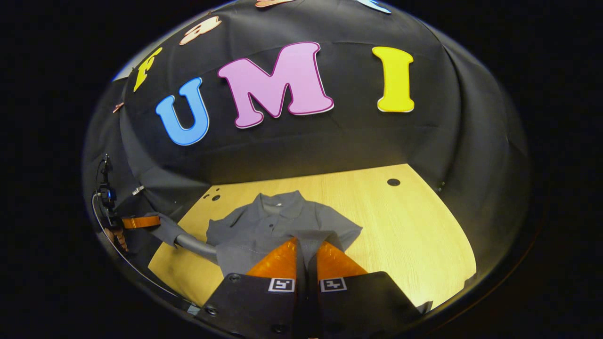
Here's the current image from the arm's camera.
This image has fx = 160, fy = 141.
[request] Please report the distance between the lens and the surface at (381, 174). Use metres.
[reply] 0.586
[request] Estimate, in the real 3D scene, the distance from the surface at (289, 279) to the surface at (321, 268). Use metres.
[reply] 0.029
[request] which is deeper the surface at (220, 115) or the surface at (321, 268)
[reply] surface at (220, 115)
[request] Which of the two, the surface at (227, 160) or the surface at (208, 119), is further from the camera?
[reply] surface at (227, 160)
[request] How far is the surface at (289, 279) from where the picture was taken? Use metres.
[reply] 0.069
[request] Compute the norm of the vector from the surface at (227, 160) to the surface at (381, 174). Use metres.
[reply] 0.700
